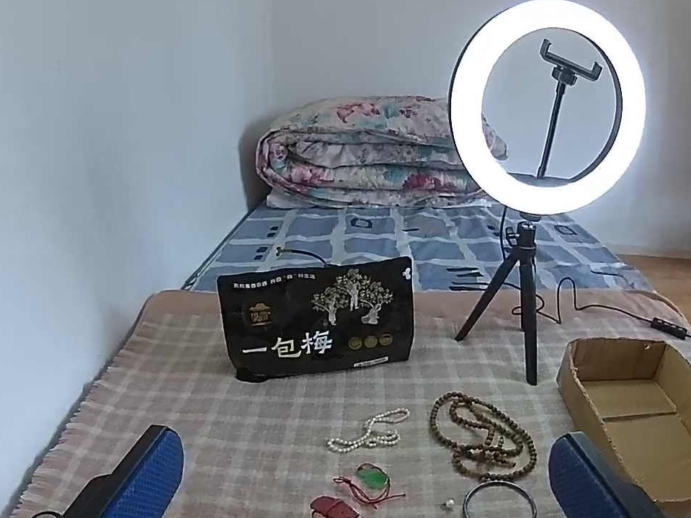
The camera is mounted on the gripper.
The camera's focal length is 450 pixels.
Which side of the frame, left or right, holds the cardboard box at column 633, row 396?
right
If this photo were flipped left to right, which half would the part of the cardboard box at column 633, row 396 appear in, left or right?
left
